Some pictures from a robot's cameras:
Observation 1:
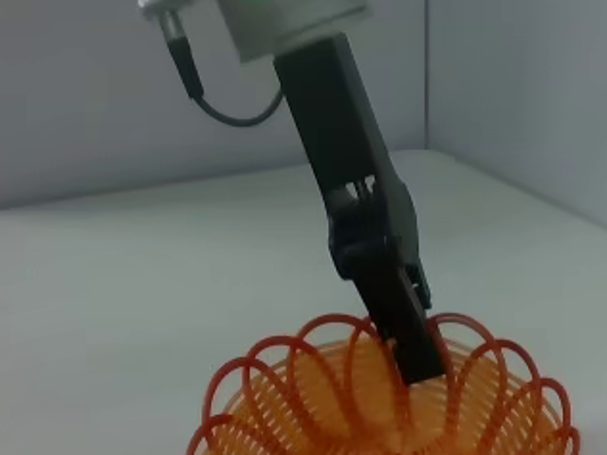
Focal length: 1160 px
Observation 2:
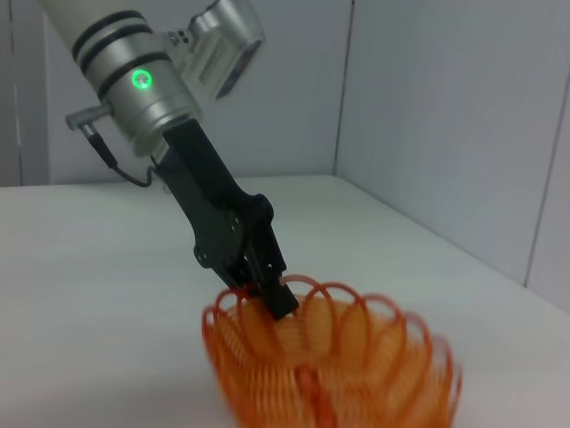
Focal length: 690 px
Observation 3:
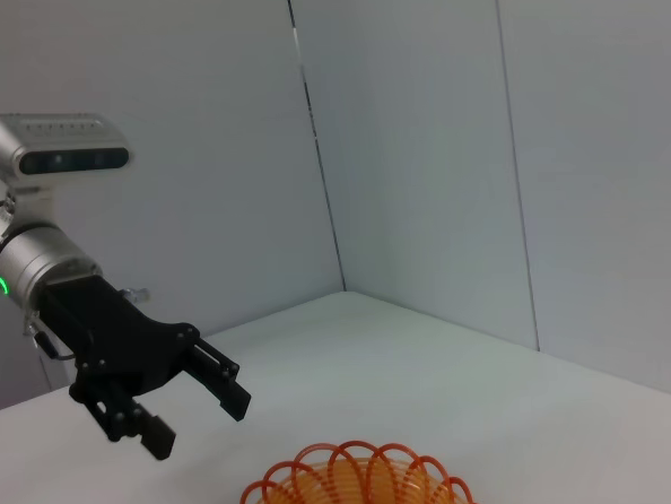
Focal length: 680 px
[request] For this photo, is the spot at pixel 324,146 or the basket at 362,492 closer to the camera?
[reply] The basket at 362,492
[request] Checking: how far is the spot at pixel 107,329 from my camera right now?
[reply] 43.9 centimeters
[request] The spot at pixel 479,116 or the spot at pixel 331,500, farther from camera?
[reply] The spot at pixel 479,116
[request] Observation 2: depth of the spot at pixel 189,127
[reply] 43.3 centimeters
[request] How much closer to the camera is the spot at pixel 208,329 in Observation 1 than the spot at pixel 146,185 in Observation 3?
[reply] 23.3 centimeters
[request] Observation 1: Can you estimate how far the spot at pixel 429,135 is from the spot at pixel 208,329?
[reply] 42.0 centimeters
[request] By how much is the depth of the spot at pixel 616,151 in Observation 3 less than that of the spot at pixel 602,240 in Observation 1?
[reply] 23.2 centimeters
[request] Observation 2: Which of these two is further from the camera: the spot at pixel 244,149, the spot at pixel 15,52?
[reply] The spot at pixel 15,52
